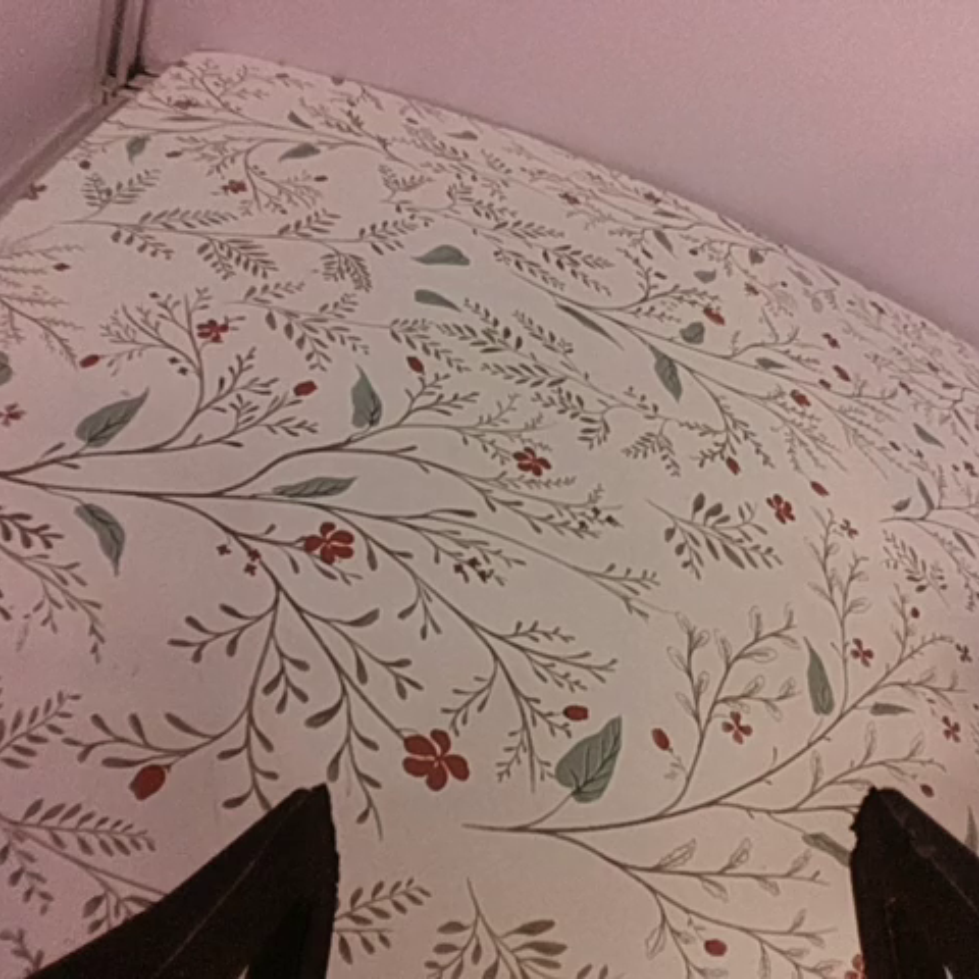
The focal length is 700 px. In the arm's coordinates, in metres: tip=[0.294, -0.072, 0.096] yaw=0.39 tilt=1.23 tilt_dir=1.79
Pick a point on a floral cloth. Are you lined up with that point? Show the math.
Floral cloth: pixel (410, 464)
Spot straight below the gripper: (439, 899)
Gap right in the picture ≈ -0.029 m
Gap up in the picture ≈ 0.145 m
Picture right, in the arm's axes = (cos(yaw), sin(yaw)) = (cos(0.39), sin(0.39)) = (0.925, 0.380)
Picture up, in the arm's axes = (-sin(yaw), cos(yaw)) = (-0.380, 0.925)
Move = gap right * picture right + gap up * picture up = -0.029 * (0.925, 0.380) + 0.145 * (-0.380, 0.925) = (-0.082, 0.123) m
Goal = tip + move = (0.294, -0.072) + (-0.082, 0.123) = (0.212, 0.051) m
Length of the move = sqrt((-0.082)^2 + 0.123^2) = 0.148 m
Lined up (within 0.02 m)? 0.148 >= 0.02, so no
